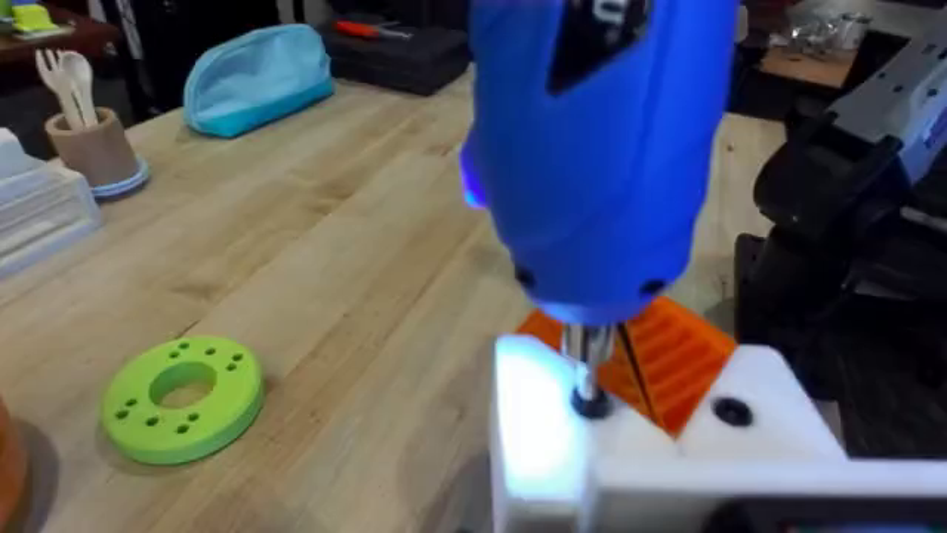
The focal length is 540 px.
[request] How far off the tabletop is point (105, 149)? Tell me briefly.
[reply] Relative to the tabletop, the height of point (105, 149) is 4.7 centimetres.
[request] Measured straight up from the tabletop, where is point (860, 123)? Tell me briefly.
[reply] Measured up from the tabletop, point (860, 123) is at 16.9 centimetres.
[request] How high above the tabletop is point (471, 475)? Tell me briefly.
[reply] Measured up from the tabletop, point (471, 475) is at 0.0 centimetres.
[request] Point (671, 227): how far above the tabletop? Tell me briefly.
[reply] Measured up from the tabletop, point (671, 227) is at 23.6 centimetres.
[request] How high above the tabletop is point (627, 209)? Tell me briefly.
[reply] Measured up from the tabletop, point (627, 209) is at 24.1 centimetres.
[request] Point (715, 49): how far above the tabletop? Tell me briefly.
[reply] Point (715, 49) is 26.5 centimetres above the tabletop.
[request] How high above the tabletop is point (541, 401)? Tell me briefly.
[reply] Measured up from the tabletop, point (541, 401) is at 21.1 centimetres.
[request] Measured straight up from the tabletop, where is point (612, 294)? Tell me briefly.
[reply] Point (612, 294) is 22.4 centimetres above the tabletop.
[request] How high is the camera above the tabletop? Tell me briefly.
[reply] The camera is 28.5 centimetres above the tabletop.
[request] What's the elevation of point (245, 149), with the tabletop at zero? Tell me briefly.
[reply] Relative to the tabletop, the height of point (245, 149) is 0.0 centimetres.
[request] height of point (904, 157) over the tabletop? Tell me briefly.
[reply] Point (904, 157) is 15.8 centimetres above the tabletop.
